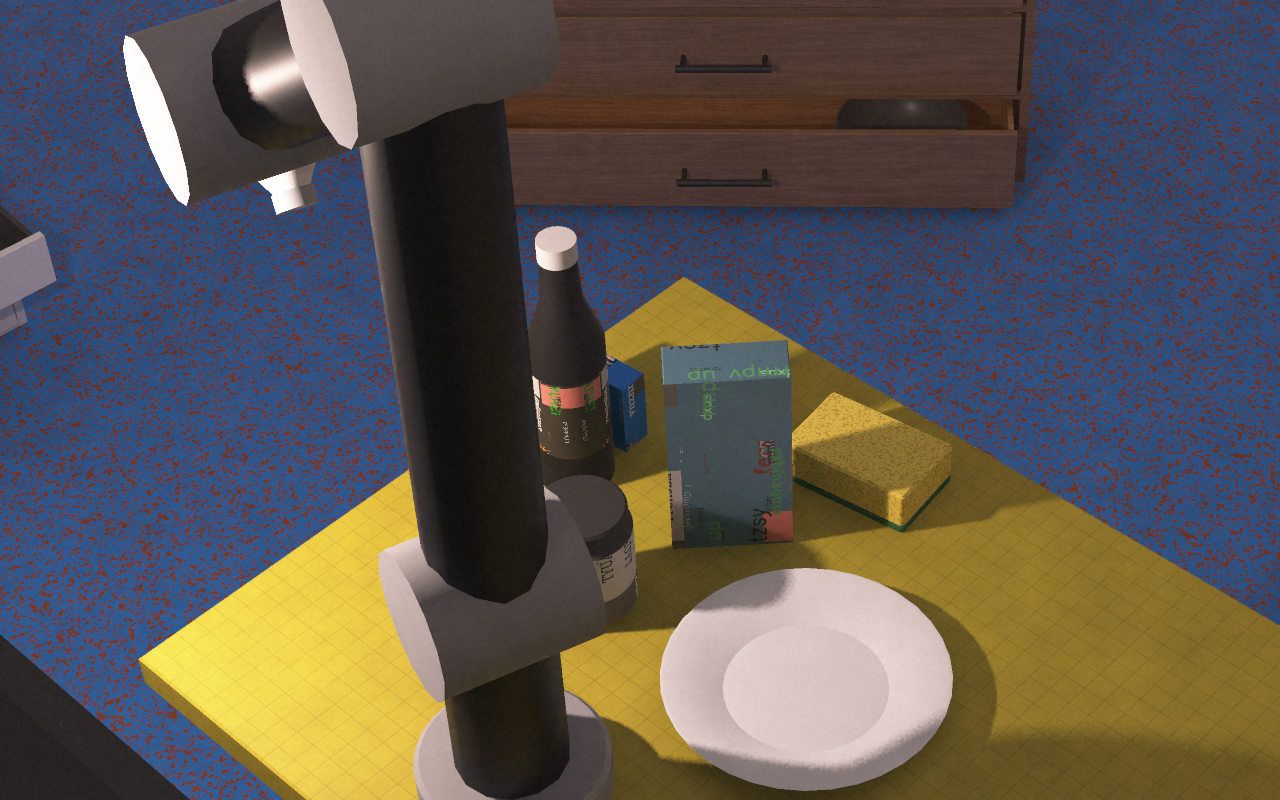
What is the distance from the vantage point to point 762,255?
359.8 centimetres

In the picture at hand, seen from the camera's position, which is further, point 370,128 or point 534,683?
point 534,683

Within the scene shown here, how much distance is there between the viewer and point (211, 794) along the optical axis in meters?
2.921

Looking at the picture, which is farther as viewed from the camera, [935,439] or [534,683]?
[935,439]

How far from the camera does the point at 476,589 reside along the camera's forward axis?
1527 mm

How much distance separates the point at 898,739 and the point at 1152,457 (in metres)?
1.624

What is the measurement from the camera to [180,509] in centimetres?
327.3

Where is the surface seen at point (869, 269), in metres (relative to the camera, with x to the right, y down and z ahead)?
(0.328, -0.187, 3.564)

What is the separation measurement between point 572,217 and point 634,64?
0.828 feet

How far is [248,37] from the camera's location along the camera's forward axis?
137.5cm

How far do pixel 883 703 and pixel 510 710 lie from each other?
294 millimetres

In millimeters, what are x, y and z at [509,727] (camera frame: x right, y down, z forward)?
(-85, 212, 1617)

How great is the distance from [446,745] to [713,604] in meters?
0.232

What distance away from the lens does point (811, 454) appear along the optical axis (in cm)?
189.2

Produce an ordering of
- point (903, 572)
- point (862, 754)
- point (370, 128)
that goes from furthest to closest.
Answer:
point (903, 572) > point (862, 754) > point (370, 128)

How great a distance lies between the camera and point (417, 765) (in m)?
1.693

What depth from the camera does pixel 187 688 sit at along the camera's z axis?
179.9 cm
